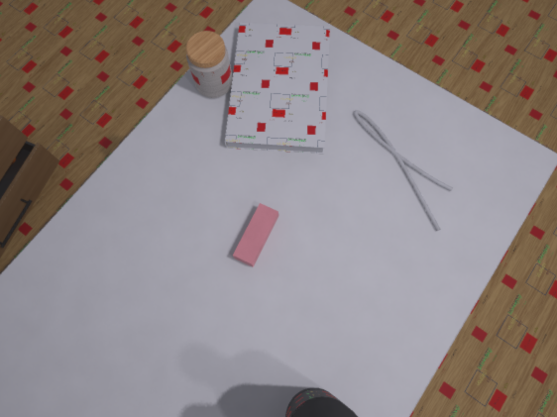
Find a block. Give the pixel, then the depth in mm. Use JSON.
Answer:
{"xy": [256, 235], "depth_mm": 650}

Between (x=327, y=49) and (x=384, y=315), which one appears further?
(x=327, y=49)

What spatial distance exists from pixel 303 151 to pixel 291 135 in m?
0.033

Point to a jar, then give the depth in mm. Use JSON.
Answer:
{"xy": [209, 63], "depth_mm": 658}

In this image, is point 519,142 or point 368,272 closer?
point 368,272

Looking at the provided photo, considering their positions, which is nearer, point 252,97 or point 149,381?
point 149,381

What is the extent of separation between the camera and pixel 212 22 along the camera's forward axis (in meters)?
1.761

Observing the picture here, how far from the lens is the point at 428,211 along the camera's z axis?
67.5cm

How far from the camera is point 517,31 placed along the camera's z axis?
172.6 cm

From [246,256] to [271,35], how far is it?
373 millimetres

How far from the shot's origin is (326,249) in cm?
66.6

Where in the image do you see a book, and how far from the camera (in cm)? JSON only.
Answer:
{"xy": [278, 88], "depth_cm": 72.3}

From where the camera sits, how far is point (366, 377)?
61.3cm

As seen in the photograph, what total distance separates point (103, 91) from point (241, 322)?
4.364 feet

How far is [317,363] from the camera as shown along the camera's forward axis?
24.37 inches

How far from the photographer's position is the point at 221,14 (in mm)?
1772

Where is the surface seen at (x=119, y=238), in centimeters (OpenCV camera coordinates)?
(-23.4, 4.4, 67.6)

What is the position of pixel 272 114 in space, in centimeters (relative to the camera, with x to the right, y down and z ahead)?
(-1.0, -14.6, 70.9)

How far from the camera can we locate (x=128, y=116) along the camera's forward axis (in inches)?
64.57

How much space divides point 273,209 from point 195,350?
220 mm
